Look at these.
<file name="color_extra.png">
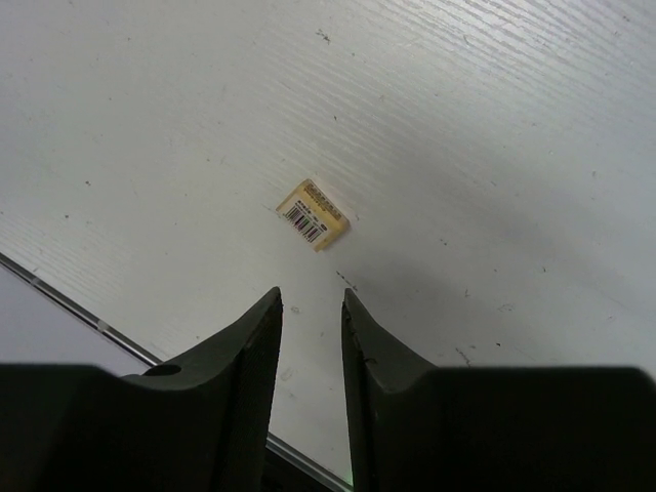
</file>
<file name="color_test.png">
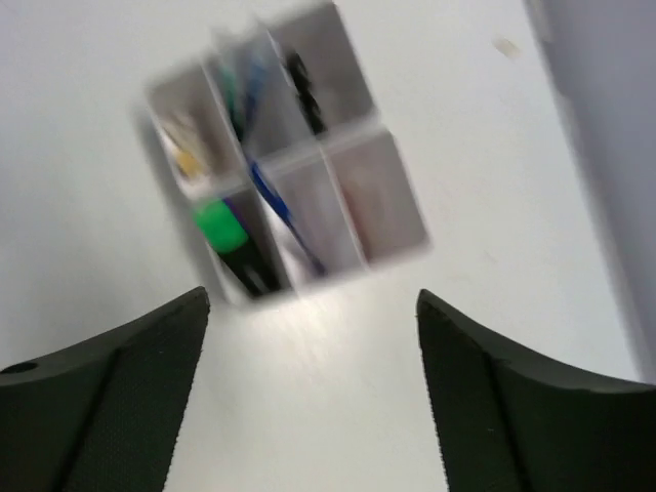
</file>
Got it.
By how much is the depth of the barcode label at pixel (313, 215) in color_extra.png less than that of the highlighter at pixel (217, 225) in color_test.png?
8.3 cm
